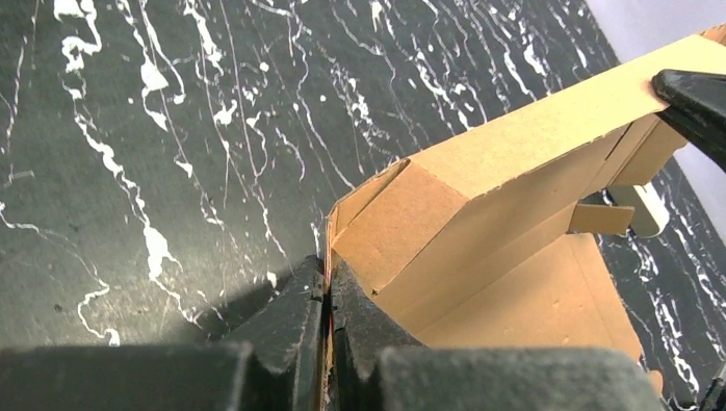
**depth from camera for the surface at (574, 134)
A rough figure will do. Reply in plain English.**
17 centimetres.

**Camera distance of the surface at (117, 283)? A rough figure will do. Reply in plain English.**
I'd say 22 centimetres.

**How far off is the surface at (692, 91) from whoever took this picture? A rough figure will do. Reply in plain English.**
Close to 19 centimetres.

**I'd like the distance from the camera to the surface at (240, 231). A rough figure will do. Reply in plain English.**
Approximately 27 centimetres.

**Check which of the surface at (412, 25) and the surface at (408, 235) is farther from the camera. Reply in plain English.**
It's the surface at (412, 25).

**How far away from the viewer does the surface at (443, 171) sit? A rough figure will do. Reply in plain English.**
Close to 15 centimetres.

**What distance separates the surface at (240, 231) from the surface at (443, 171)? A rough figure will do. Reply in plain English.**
My estimate is 15 centimetres.

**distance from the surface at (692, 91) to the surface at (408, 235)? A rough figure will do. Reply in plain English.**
Roughly 14 centimetres in a straight line.

